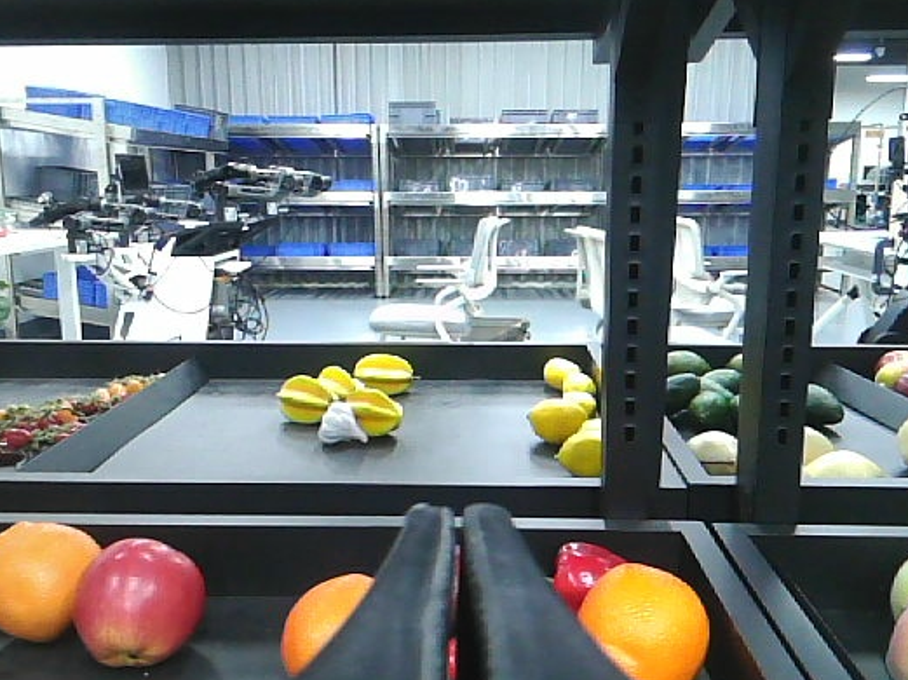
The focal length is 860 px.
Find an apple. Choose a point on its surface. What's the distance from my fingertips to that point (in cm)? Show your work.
Where the fingertips would meet: pixel (455, 570), depth ≈ 12.0 cm
Apple: pixel (140, 591), depth ≈ 64.4 cm
Ahead = object depth - fingertip depth = 64.4 - 12.0 = 52.4 cm
Right of the fingertips ≈ -23.2 cm
Down from the fingertips ≈ 14.5 cm
Total distance = sqrt(ahead^2 + right^2 + down^2) = sqrt(52.4^2 + (-23.2)^2 + 14.5^2) = 59.1 cm
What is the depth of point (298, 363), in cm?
155.0
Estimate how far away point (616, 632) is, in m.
0.599
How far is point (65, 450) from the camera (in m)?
1.074
